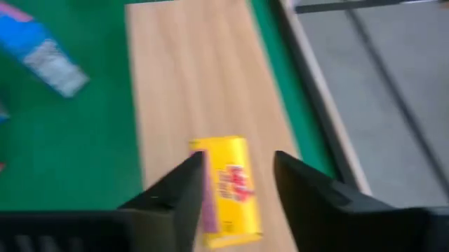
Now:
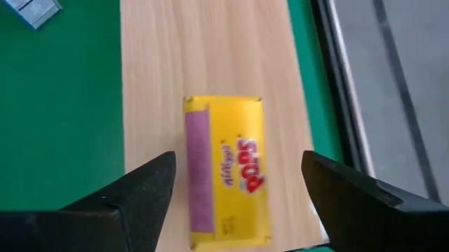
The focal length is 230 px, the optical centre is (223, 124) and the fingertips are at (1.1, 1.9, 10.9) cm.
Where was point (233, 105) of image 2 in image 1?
[224, 142]
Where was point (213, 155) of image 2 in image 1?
[213, 177]
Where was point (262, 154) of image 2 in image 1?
[248, 174]
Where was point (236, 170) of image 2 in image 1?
[230, 187]
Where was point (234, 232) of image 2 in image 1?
[233, 230]
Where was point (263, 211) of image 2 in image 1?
[253, 214]
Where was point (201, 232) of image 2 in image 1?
[211, 232]
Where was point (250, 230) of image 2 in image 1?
[245, 229]
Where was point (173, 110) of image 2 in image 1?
[181, 151]
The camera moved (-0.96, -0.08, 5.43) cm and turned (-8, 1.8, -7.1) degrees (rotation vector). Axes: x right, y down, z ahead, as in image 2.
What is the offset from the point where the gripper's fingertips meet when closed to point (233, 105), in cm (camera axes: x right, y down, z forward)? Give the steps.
In image 1: (224, 142)
Lens distortion: small
With the camera's turn undone = (224, 142) rotated by (8, -1.8, 7.1) degrees = (217, 109)
Shift in x = 217 - 233 = -16 px
Pixels from centre = 217 - 223 = -6 px
Depth = (focal length · move right - pixels from centre · move ahead) / shift = (230 · (-0.96) - (-6) · 5.43) / (-16) = (-220.8 - (-32.58)) / (-16) = -188.22 / (-16) = 11.8 cm
Right of the camera = (x - centre x) · depth / focal length = (233 - 223) · 11.8 / 230 = 0.5 cm
Down from the camera = (y - centre y) · depth / focal length = (105 - 124) · 11.8 / 230 = -1.0 cm
From the fingertips = (right, down, depth) - fingertips = (0.5, -1.0, 11.8) - (1.1, 1.9, 10.9) = (-0.6, -2.9, 0.9) cm
Would closing now pinch that exact spot? no
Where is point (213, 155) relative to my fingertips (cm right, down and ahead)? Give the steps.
In image 1: (213, 177)
Lens distortion: small, but the point shifts too little to triangulate reliably
Depth by eye ≈ 10.3 cm
Right of the camera = (x - centre x) · depth / focal length = (213 - 223) · 10.3 / 230 = -0.4 cm
Down from the camera = (y - centre y) · depth / focal length = (155 - 124) · 10.3 / 230 = 1.4 cm
From the fingertips = (right, down, depth) - fingertips = (-0.4, 1.4, 10.3) - (1.1, 1.9, 10.9) = (-1.5, -0.5, -0.6) cm
Would closing now pinch that exact spot? yes
